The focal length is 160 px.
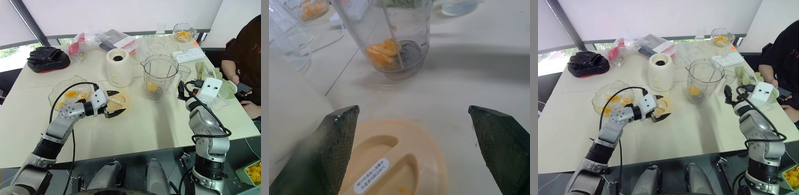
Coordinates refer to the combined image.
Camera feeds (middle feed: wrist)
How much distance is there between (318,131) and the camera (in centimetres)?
6.4

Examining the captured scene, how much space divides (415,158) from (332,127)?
10.7 centimetres

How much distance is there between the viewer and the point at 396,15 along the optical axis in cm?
18.2

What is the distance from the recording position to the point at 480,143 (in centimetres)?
8.7

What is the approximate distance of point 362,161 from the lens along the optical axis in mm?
174

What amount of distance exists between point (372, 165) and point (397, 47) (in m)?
0.149

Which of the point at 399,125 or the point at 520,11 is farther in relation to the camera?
the point at 520,11

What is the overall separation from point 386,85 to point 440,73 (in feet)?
0.292

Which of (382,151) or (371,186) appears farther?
(382,151)

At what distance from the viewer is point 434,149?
15.8 centimetres

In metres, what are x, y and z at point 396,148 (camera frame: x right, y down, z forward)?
(-0.003, 0.051, 0.163)

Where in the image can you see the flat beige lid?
(403, 158)

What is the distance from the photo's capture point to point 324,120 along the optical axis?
0.071 m

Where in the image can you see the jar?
(392,33)

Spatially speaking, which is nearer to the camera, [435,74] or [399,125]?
[399,125]

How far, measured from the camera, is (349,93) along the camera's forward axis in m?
0.281

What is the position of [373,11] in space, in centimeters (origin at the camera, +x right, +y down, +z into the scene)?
(-2.8, -9.4, 17.0)

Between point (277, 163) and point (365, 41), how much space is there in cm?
18.0

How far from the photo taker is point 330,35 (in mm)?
454
